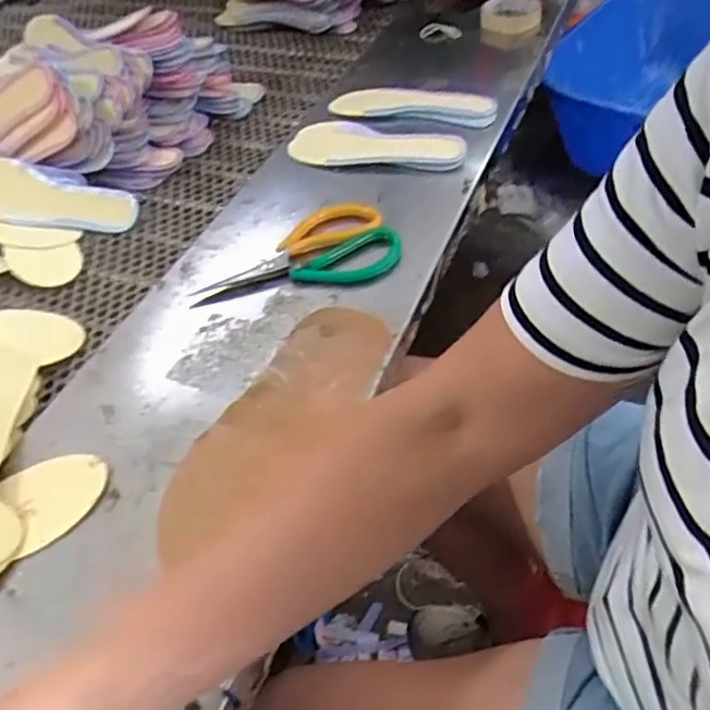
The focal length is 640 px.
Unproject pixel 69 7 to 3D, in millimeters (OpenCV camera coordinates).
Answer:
(-479, -583, 1076)

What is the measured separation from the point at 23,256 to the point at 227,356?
287mm

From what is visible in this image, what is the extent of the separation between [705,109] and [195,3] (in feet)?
3.32

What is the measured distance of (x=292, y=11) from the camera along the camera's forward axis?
0.90 meters

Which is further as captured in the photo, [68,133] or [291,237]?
[68,133]

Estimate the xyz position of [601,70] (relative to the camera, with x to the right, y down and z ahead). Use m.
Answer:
(0.435, -0.503, 1.133)

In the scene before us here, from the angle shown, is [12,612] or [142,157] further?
[142,157]

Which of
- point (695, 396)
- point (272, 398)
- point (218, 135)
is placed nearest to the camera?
point (695, 396)

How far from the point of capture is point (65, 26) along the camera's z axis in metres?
0.73

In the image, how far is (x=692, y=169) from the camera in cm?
23.3

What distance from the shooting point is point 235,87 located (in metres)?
0.84

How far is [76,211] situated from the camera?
2.240 ft

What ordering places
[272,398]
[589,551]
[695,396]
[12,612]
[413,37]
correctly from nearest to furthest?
[695,396] < [12,612] < [272,398] < [589,551] < [413,37]

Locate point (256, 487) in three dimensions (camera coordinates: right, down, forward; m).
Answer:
(-0.061, 0.082, 0.400)

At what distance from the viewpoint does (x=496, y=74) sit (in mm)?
791

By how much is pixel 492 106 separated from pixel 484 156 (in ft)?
0.31

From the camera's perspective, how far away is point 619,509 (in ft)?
1.68

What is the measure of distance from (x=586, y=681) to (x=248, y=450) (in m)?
0.29

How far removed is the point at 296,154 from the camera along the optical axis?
71.3cm

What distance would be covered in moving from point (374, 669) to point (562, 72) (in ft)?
3.14

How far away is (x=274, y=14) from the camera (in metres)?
0.93

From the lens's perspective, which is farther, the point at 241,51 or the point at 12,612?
the point at 241,51
